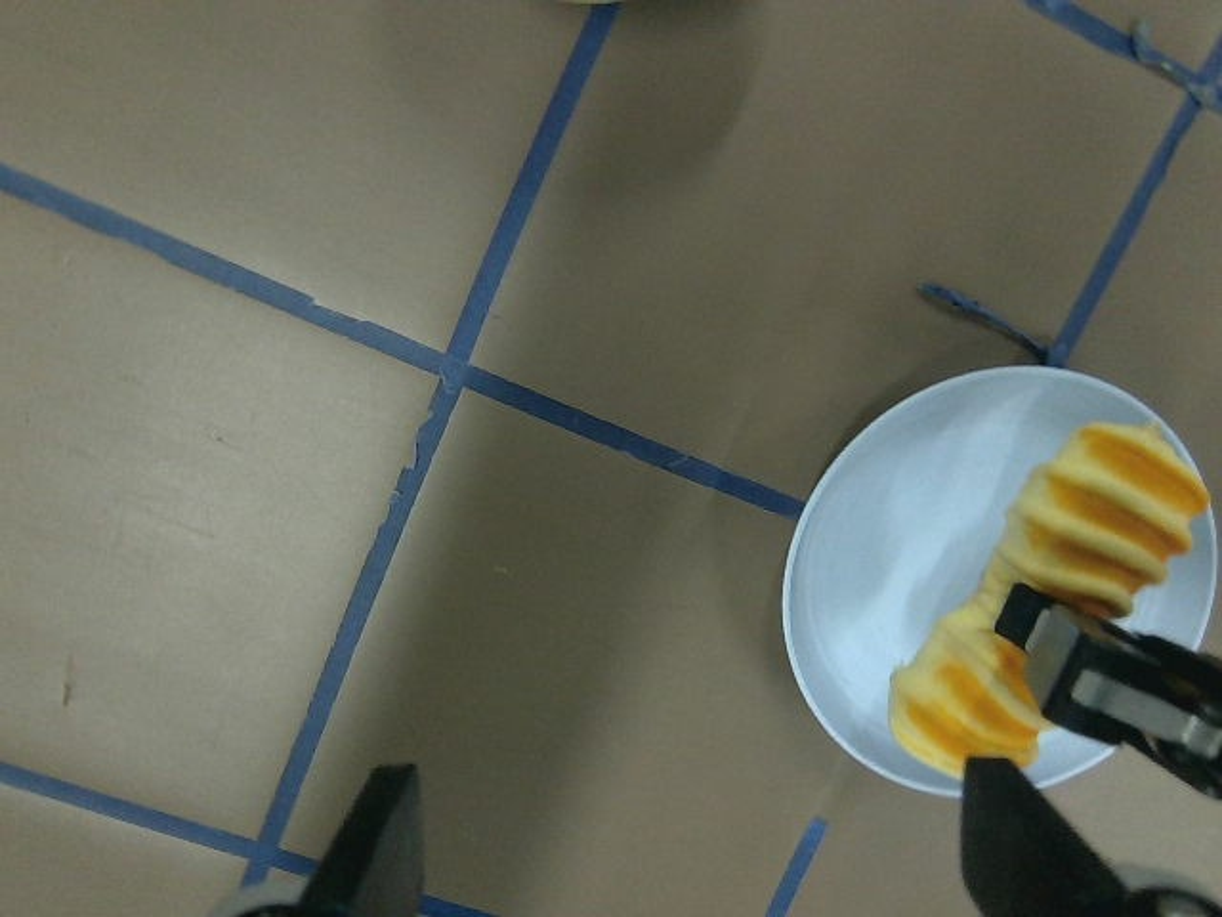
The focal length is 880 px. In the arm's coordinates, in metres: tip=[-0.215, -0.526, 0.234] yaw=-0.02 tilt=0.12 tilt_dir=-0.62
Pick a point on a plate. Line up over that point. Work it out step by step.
Plate: at (902, 524)
Where the gripper would land: (592, 499)
Error right in the picture ≈ 0.143 m
Error up in the picture ≈ -0.016 m
Picture right, in the arm's axes = (cos(yaw), sin(yaw)) = (cos(-0.02), sin(-0.02)) = (1.000, -0.020)
Picture up, in the arm's axes = (-sin(yaw), cos(yaw)) = (0.020, 1.000)
Move = error right × picture right + error up × picture up = 0.143 × (1.000, -0.020) + (-0.016) × (0.020, 1.000) = (0.143, -0.019) m
New position = tip + move = (-0.215, -0.526) + (0.143, -0.019) = (-0.072, -0.545) m
Length of the move = √(0.143² + (-0.019)²) = 0.144 m
Lined up already (within 0.02 m)? 0.144 ≥ 0.02, so no
